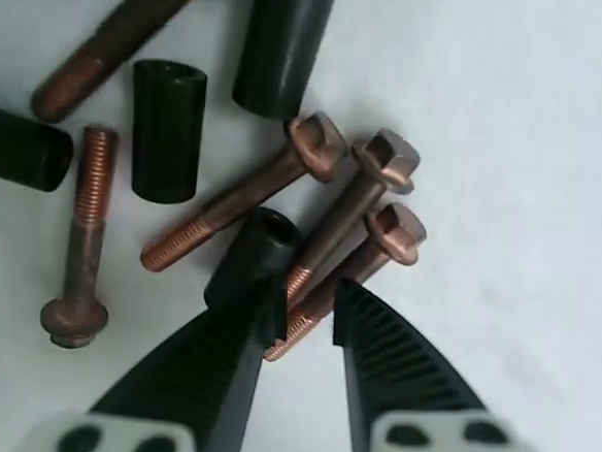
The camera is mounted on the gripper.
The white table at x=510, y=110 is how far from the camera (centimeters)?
Around 12.5cm.
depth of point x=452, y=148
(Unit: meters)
Around 0.131m.
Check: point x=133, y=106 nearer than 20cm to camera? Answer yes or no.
Yes.
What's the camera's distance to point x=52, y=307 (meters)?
Around 0.160m.
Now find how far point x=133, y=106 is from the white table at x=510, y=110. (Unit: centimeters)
Around 10.4cm.
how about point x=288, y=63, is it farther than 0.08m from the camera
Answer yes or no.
Yes.
